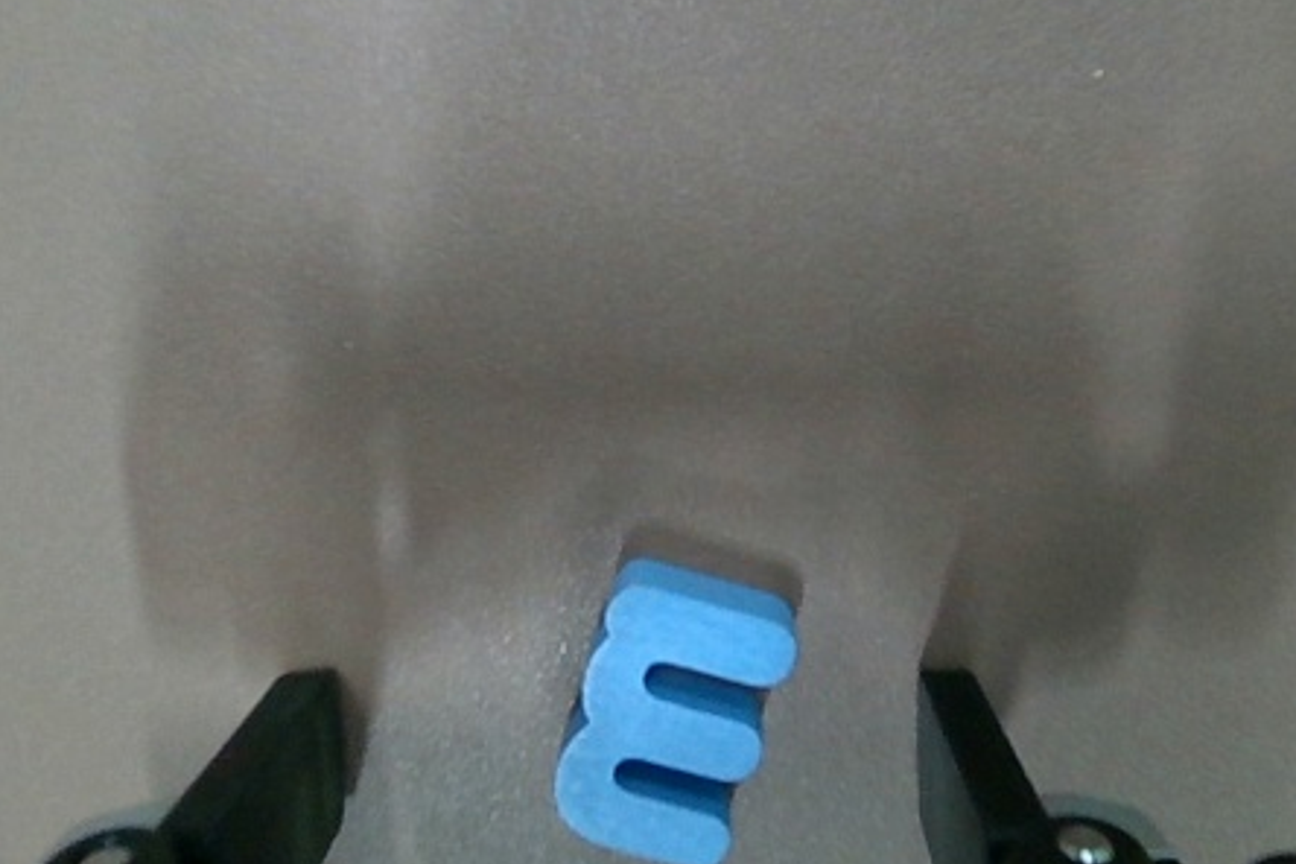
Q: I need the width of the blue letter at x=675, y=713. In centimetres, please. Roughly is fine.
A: About 2 cm across.
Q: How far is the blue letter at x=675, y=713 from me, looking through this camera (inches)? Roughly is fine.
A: About 5 in.
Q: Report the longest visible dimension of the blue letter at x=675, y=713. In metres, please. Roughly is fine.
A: Maybe 0.04 m.
